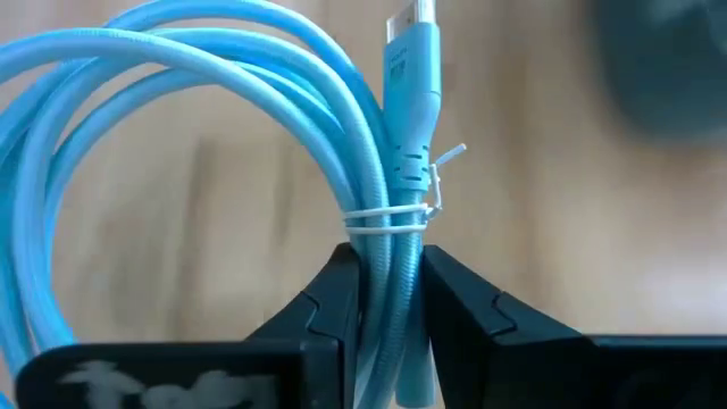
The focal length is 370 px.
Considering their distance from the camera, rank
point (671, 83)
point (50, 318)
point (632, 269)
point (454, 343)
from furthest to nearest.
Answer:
point (671, 83) > point (632, 269) > point (50, 318) > point (454, 343)

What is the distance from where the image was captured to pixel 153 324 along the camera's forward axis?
6.28 inches

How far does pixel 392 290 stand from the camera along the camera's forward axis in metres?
0.087

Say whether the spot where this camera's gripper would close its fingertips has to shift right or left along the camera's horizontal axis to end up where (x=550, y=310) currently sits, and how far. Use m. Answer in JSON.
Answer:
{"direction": "right", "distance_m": 0.081}

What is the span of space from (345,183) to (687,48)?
250mm

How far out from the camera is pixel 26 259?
0.327 ft

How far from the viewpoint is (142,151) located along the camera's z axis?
17.6cm

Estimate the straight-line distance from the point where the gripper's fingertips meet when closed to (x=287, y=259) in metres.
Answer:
0.076

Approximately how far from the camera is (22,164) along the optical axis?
0.331ft

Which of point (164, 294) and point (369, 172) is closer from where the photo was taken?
point (369, 172)

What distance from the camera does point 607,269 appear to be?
0.182 m

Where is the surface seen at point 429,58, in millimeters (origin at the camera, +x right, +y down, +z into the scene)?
(18, -37, 93)

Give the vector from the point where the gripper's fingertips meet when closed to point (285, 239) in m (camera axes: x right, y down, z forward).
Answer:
(-0.045, -0.002, 0.064)

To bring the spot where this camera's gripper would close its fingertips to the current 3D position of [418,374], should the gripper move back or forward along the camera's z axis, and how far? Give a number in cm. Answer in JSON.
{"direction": "back", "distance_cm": 2.1}

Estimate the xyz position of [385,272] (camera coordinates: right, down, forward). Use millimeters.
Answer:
(6, 16, 87)

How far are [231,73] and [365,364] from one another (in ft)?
0.248

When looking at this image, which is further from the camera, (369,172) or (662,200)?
(662,200)

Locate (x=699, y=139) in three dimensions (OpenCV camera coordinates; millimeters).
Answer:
(189, -36, 203)

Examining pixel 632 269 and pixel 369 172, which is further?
pixel 632 269

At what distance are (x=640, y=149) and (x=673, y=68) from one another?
0.191 ft

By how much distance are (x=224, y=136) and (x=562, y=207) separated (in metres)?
0.174

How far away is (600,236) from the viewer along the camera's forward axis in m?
0.186

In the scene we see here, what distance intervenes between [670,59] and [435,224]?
0.176 metres

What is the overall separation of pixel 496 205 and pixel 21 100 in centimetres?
18.6

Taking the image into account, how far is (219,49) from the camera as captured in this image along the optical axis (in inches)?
3.75

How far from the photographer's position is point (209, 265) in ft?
0.548

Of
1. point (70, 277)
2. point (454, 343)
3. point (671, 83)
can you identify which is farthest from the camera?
point (671, 83)
